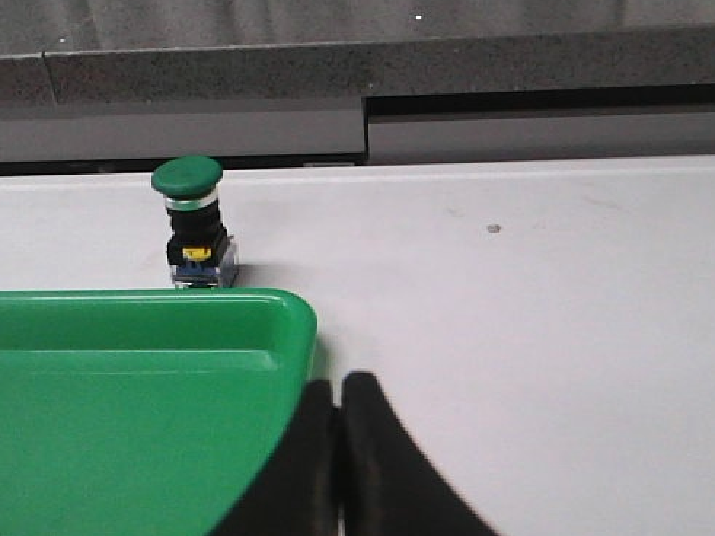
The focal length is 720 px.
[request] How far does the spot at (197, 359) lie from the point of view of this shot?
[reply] Roughly 37.2 cm.
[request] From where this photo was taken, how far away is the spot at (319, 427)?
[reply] Roughly 9.5 cm.
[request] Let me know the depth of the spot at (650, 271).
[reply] Roughly 41.6 cm.
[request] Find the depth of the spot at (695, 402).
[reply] Roughly 33.4 cm.
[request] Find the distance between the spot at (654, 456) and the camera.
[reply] Roughly 31.1 cm.
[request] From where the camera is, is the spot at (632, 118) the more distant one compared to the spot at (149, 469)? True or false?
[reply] True.
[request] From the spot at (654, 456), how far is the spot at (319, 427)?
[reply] Roughly 25.8 cm.
